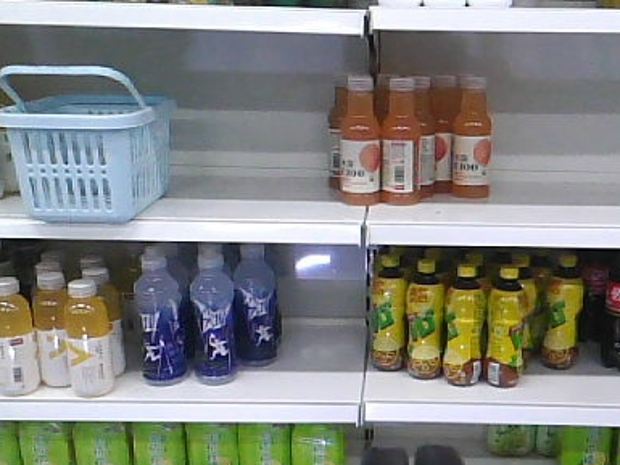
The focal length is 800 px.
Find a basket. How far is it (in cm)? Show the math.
Position in the image: (89, 153)
Opposite edges: (9, 142), (167, 146)
Size in pixels = √((167 - 9)² + (146 - 142)²) = 158 px
Real size ≈ 23.6 cm
Depth = focal length × real size / size in pixels = 800 × 23.6 / 158 = 119.5 cm
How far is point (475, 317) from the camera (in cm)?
129.3
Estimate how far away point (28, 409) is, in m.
1.260
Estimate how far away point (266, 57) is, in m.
1.431
